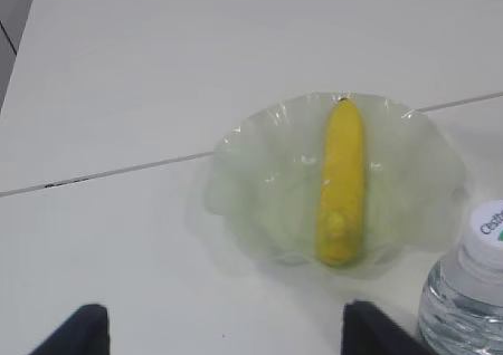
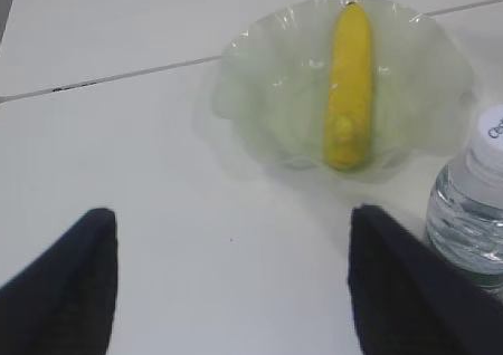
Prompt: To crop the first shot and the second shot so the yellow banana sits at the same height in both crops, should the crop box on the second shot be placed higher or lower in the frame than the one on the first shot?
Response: higher

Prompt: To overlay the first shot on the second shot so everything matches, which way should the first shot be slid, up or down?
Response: up

